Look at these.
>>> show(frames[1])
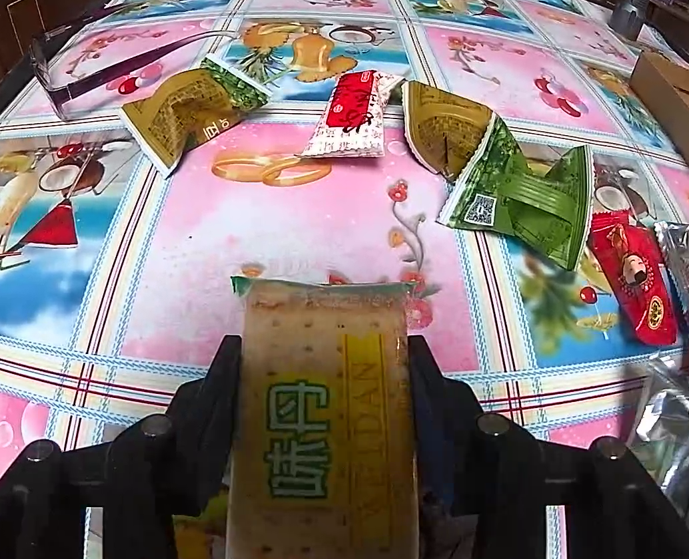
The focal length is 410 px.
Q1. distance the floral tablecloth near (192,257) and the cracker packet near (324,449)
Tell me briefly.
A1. Around 9.1 centimetres, point to point.

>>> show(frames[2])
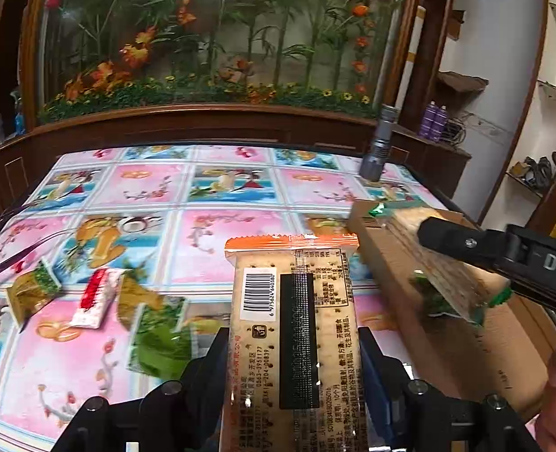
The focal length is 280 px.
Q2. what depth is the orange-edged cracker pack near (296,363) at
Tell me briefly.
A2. 9.4 centimetres or so.

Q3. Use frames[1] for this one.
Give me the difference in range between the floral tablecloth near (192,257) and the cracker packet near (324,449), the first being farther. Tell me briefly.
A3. About 5.1 centimetres.

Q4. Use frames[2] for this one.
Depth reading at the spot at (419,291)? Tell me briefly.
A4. Around 25.9 centimetres.

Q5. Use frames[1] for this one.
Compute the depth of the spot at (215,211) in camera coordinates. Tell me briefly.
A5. About 16.3 centimetres from the camera.

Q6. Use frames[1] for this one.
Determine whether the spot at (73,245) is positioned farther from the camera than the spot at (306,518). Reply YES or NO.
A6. YES.

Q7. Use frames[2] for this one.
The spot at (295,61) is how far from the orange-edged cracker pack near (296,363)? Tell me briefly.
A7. They're about 138.0 centimetres apart.

